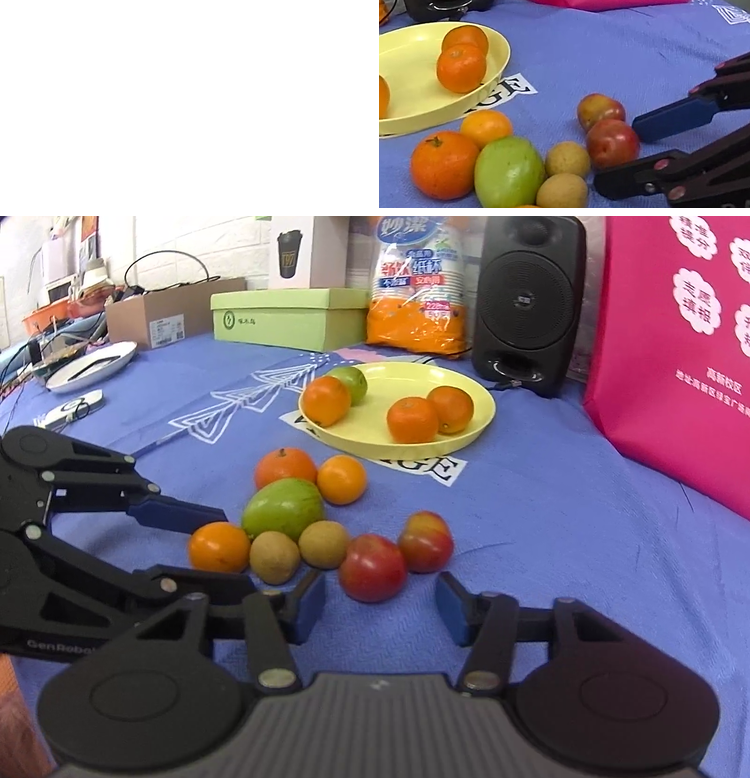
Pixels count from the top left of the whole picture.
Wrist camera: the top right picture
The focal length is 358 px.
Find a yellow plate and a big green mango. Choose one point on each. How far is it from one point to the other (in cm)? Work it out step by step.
Yellow plate: pixel (412, 115), depth ~ 24.3 cm
Big green mango: pixel (507, 174), depth ~ 17.2 cm
Gap in the image plane ~ 7.9 cm
Depth gap = 24.3 - 17.2 = 7.1 cm
Total distance = sqrt(gap in the image plane**2 + depth gap**2) = sqrt(7.9**2 + 7.1**2) = 10.6 cm
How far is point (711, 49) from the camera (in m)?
0.34
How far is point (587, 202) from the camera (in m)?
0.17
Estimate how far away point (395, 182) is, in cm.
20.7
